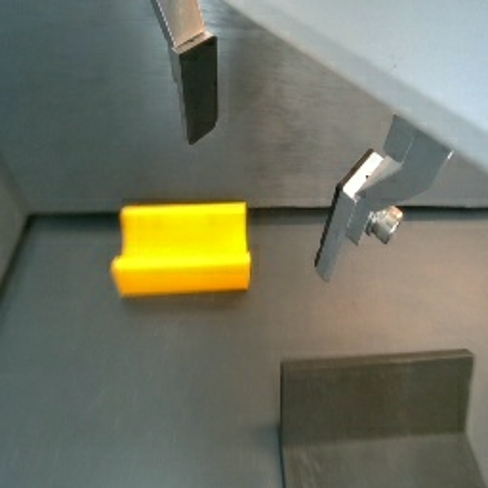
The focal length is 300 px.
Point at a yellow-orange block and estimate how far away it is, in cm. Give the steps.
Position in the image: (164, 248)
Opposite edges: (122, 251), (245, 246)
Span in pixels = sqrt((245 - 122)^2 + (251 - 246)^2) = 123 px
Actual span: about 9.9 cm
Depth = focal length * actual span / span in pixels = 300 * 9.9 / 123 = 24.1 cm
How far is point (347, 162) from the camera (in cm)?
27.3
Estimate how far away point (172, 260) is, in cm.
21.9
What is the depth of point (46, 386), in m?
0.20
